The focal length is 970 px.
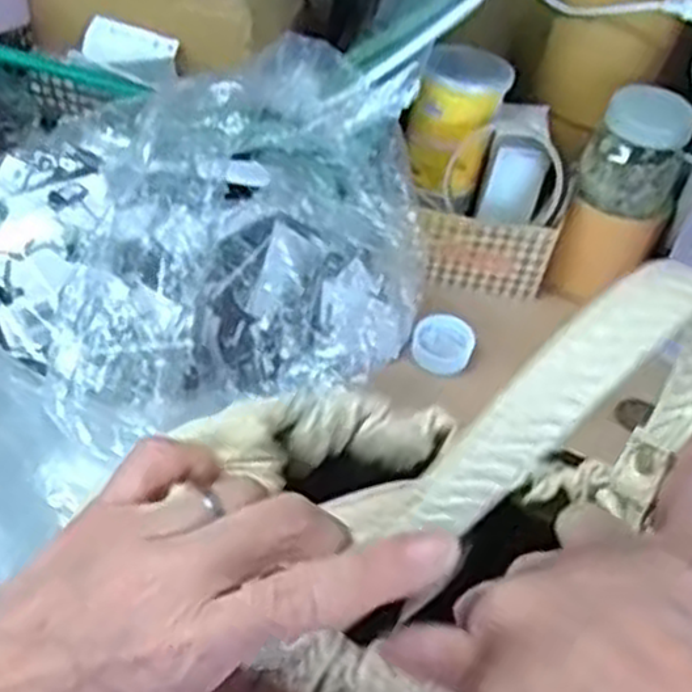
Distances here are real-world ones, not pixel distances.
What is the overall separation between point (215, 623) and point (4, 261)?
42.4 centimetres

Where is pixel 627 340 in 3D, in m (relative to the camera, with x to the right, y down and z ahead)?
(0.070, -0.001, 0.254)

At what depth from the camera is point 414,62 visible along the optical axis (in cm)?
72.0

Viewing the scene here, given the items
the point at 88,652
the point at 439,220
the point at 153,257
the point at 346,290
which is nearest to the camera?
the point at 88,652

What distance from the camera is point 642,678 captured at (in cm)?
24.4

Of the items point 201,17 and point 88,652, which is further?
point 201,17

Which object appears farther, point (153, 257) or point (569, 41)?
point (569, 41)

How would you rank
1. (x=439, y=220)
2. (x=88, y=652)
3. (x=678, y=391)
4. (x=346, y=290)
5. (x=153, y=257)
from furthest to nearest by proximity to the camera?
(x=439, y=220) → (x=346, y=290) → (x=153, y=257) → (x=678, y=391) → (x=88, y=652)

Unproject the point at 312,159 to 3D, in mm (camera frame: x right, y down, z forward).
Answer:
(-25, -126, 689)

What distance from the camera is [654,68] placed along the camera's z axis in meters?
0.780

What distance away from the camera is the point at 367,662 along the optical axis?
31.9 cm

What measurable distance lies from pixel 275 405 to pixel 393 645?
0.314 ft

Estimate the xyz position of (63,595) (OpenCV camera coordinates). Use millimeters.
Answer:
(-84, 74, 275)

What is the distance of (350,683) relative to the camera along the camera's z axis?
12.46 inches

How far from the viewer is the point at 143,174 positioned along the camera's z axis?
0.618 meters

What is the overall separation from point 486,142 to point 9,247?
1.225 ft

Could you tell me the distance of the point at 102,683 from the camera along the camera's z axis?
10.40 inches

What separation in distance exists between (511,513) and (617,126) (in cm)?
43.4

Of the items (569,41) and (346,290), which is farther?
(569,41)

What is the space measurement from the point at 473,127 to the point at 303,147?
149 millimetres

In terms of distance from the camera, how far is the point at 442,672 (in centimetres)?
29.9

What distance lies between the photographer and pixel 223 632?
25.8 cm

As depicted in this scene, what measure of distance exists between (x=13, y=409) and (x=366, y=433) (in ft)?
1.004
